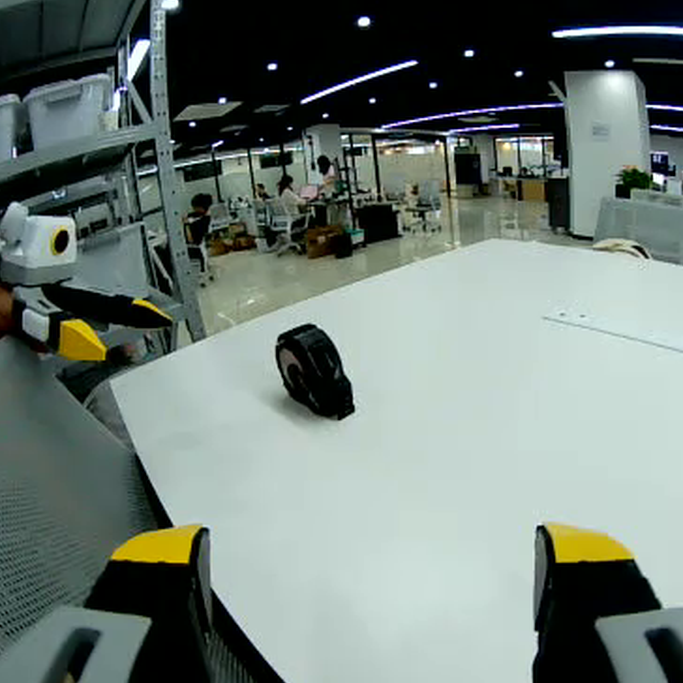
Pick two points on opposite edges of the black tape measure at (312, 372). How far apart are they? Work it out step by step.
Real size ≈ 9.8 cm
Edge pixels: (295, 329), (330, 416)
Size in the image = √((330 − 295)² + (416 − 329)²) = 94 px
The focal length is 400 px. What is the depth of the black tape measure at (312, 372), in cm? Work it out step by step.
Distance = focal length × real size / size in the image = 400 × 9.8 / 94 = 41.7 cm
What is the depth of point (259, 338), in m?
0.641
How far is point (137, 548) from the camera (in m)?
0.113
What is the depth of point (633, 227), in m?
1.087
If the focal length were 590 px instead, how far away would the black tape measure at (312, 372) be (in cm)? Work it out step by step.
Distance = focal length × real size / size in the image = 590 × 9.8 / 94 = 61.5 cm
